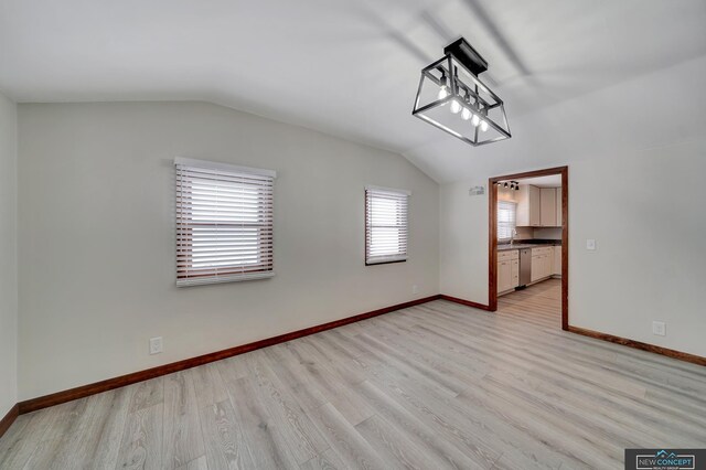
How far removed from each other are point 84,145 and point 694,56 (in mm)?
4647

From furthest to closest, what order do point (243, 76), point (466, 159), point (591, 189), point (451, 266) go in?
point (451, 266)
point (466, 159)
point (591, 189)
point (243, 76)

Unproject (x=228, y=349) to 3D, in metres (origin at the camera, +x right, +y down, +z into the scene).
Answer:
(-1.28, 1.18, 2.62)

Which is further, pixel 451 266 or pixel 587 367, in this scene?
pixel 451 266

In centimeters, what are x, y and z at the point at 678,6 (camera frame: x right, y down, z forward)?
(182, -128, 141)

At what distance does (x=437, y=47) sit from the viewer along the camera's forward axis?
69.3 inches

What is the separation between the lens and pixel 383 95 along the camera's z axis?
2.42m

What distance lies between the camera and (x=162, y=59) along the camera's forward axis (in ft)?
5.57

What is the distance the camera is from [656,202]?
8.57ft

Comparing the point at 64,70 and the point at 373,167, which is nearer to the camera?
the point at 64,70

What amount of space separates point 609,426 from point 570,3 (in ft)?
8.44

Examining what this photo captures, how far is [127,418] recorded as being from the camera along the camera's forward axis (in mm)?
1771

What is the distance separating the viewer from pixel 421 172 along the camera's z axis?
4.49 metres

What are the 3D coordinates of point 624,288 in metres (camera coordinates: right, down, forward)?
(3.03, 0.60, 2.82)

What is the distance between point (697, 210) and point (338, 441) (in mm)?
3790

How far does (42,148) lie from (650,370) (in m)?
5.35

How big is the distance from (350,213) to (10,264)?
9.74 feet

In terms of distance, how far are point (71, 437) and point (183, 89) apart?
262 cm

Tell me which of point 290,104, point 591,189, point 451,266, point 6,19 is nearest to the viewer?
point 6,19

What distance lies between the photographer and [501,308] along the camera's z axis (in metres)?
4.21

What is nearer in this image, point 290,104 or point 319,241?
point 290,104

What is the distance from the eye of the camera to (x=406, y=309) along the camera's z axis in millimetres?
4164

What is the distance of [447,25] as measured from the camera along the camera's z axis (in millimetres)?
1574
